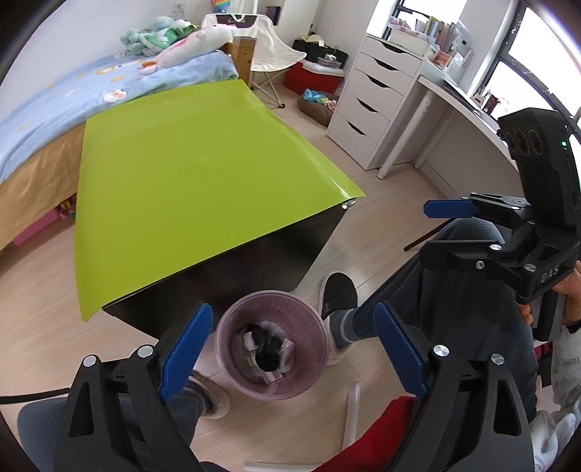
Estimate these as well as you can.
Query: Judging from the image, how far is the spot at (153, 77) from the green table at (182, 174)? No need to be exact.
Result: As the crow flies, the spot at (153, 77) to the green table at (182, 174) is 19 in.
Query: In this picture, how far from the camera is the pink bin at (225, 326)? No need to be exact.
Result: In this image, the depth of the pink bin at (225, 326) is roughly 15 in.
Query: Need depth of the spot at (153, 77) from the camera. No need to be exact.
Result: The range from the camera to the spot at (153, 77) is 17 in.
Query: How far is the spot at (330, 304) to the pink bin at (225, 326)? No need to be exact.
Result: Measured in 3D, the distance from the spot at (330, 304) to the pink bin at (225, 326) is 12 in.
Query: Find the depth of the green table at (182, 174). No need to be exact.
Result: The depth of the green table at (182, 174) is 12 in.
Query: Guess how far the spot at (319, 387) is from the lens. No need to be exact.
Result: The camera is separated from the spot at (319, 387) by 21 in.
Query: camera distance: the spot at (387, 218) less than the spot at (155, 260)?
Result: no
